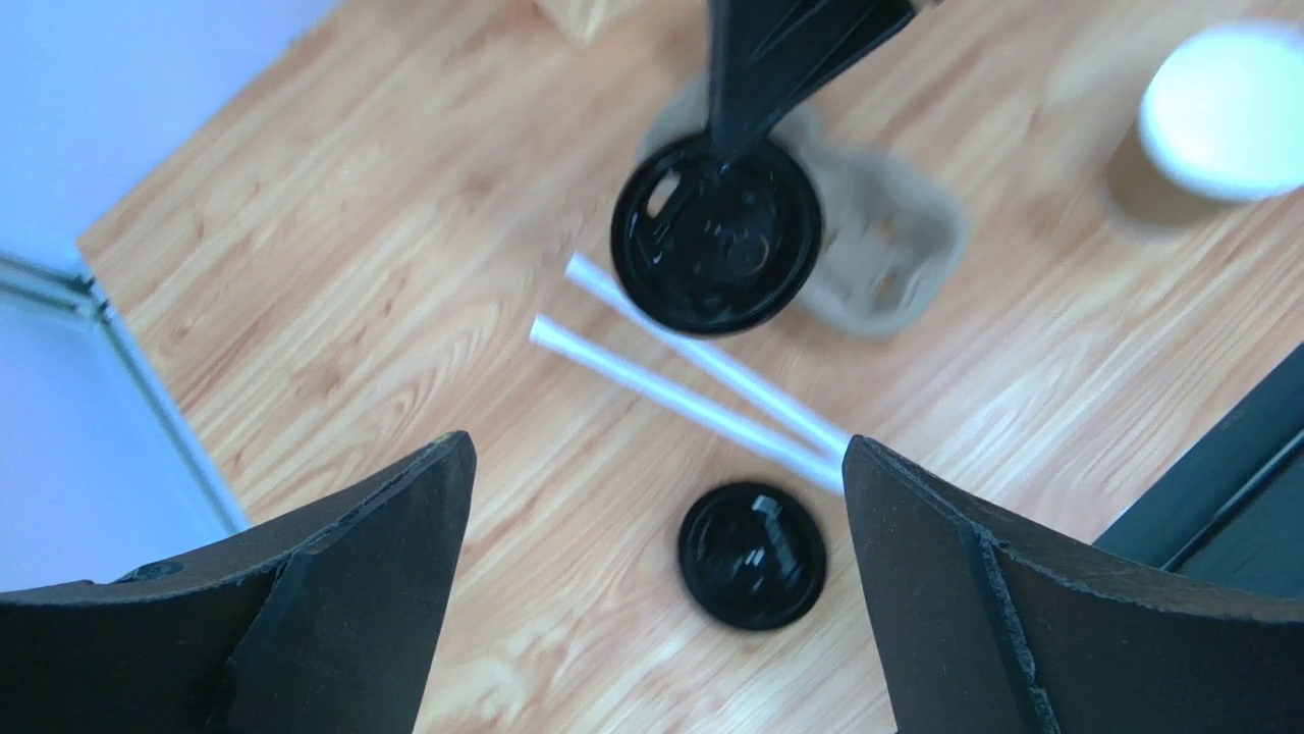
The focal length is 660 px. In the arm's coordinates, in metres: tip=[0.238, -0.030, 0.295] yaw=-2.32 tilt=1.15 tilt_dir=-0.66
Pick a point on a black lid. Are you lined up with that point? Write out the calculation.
Black lid: pixel (716, 232)
Going straight down, the gripper lands at: (742, 521)
Error right in the image ≈ 0.004 m
Error up in the image ≈ 0.105 m
Image right, in the arm's axes = (cos(yaw), sin(yaw)) = (cos(-2.32), sin(-2.32)) = (-0.681, -0.732)
Image up, in the arm's axes = (-sin(yaw), cos(yaw)) = (0.732, -0.681)
Move = error right * image right + error up * image up = 0.004 * (-0.681, -0.732) + 0.105 * (0.732, -0.681) = (0.074, -0.074) m
Target = tip + move = (0.238, -0.030) + (0.074, -0.074) = (0.312, -0.104) m
Length of the move = sqrt(0.074^2 + (-0.074)^2) = 0.105 m
Lined up (within 0.02 m)? 0.105 >= 0.02, so no
